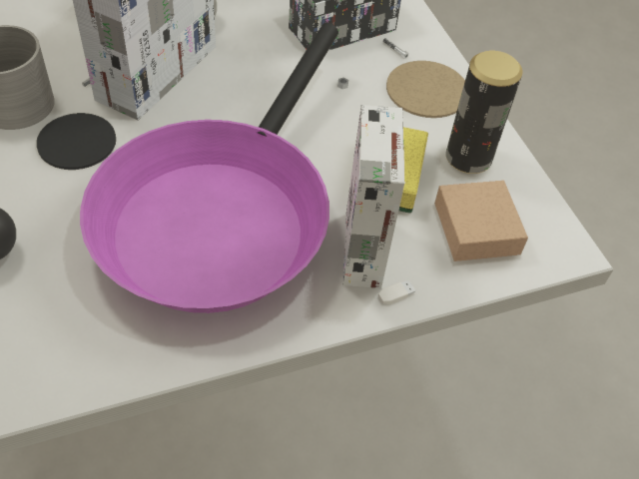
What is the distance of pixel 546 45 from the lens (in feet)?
7.191

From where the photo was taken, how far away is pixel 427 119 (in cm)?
91.1

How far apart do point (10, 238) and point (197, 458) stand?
0.768 m

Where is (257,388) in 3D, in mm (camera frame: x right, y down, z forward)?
(-119, 285, 1474)

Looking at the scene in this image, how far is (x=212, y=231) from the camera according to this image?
30.80 inches

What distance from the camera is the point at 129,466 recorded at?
1364 mm

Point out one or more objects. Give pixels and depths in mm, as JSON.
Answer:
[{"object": "box", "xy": [480, 221], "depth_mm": 779}, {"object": "pan", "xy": [210, 207], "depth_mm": 802}, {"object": "coaster", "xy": [76, 141], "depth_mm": 848}]

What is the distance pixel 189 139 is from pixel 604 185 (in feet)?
4.360

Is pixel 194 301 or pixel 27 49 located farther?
pixel 27 49

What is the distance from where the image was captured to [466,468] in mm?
1402

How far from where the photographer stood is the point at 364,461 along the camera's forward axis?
139.8cm

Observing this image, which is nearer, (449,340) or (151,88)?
(151,88)

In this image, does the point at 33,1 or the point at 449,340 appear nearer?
the point at 33,1

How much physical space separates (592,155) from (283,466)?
1110 mm

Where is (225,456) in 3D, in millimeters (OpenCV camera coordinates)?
(-169, 390, 1387)

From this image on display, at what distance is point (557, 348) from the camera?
61.85 inches

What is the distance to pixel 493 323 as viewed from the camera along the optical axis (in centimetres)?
159.9

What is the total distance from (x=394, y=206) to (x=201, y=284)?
209 millimetres
